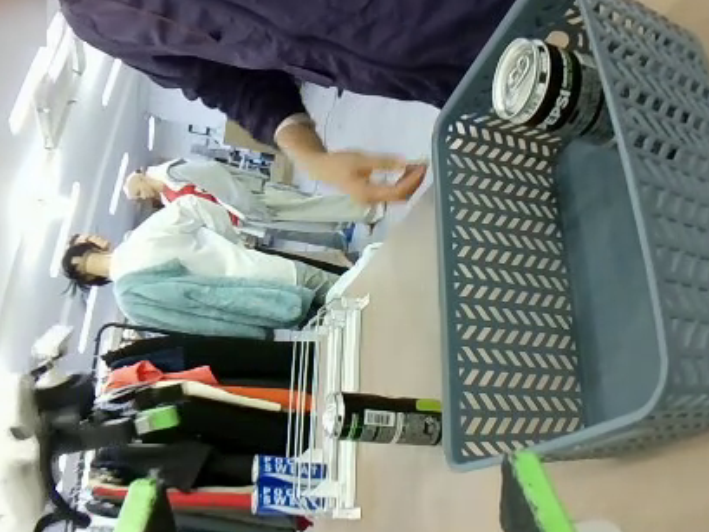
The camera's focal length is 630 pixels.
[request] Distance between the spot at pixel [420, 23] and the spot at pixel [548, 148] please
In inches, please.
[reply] 9.2 in.
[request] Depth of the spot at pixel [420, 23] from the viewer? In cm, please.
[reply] 72.4 cm.
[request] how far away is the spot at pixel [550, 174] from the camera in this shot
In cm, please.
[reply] 61.8 cm.
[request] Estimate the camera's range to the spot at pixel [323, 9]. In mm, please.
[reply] 710 mm.
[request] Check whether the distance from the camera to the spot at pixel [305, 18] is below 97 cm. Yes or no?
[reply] Yes.
